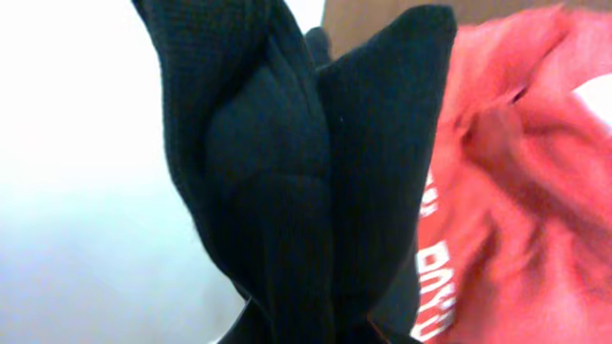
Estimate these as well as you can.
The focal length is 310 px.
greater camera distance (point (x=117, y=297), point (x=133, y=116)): point (x=117, y=297)
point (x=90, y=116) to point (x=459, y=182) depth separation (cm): 4.0
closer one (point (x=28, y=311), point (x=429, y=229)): point (x=429, y=229)
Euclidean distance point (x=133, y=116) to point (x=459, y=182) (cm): 28.5
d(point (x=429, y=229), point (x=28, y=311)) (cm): 35.4
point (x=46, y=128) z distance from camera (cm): 24.3
